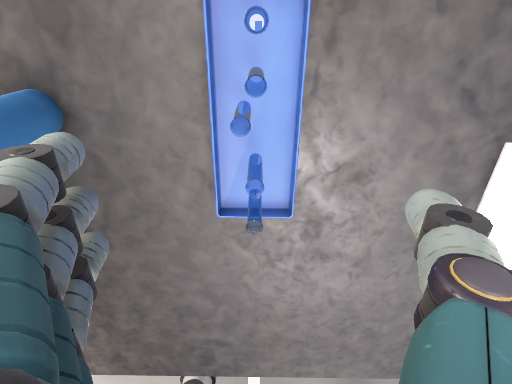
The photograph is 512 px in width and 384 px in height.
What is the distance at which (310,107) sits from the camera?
47.7 centimetres

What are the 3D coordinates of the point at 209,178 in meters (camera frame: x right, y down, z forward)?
(-0.084, -0.024, 0.539)

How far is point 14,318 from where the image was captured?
0.205 ft

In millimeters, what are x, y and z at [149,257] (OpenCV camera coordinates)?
(-224, 138, 628)

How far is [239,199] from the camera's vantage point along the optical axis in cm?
55.4

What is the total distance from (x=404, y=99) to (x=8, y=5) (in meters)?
0.592

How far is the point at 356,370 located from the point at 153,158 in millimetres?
767

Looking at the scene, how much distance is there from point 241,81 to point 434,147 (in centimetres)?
34.3

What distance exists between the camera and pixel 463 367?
85mm

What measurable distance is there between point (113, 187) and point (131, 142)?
0.329 ft

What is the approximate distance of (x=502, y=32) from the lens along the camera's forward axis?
425mm

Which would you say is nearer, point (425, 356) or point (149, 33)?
point (425, 356)

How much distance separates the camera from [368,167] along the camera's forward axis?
1.727 feet

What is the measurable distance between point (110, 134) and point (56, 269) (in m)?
0.420

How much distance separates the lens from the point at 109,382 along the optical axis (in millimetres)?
2248

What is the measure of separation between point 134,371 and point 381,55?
95.0 cm

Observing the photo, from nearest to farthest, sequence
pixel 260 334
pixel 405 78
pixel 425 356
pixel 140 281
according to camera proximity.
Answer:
pixel 425 356
pixel 405 78
pixel 140 281
pixel 260 334

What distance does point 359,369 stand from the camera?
811 millimetres

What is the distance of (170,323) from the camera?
72.7cm

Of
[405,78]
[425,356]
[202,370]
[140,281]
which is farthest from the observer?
[202,370]

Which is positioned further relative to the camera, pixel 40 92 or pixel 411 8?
pixel 40 92

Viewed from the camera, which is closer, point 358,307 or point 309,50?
point 309,50

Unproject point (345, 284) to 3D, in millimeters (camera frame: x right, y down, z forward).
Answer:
(198, 205, 661)
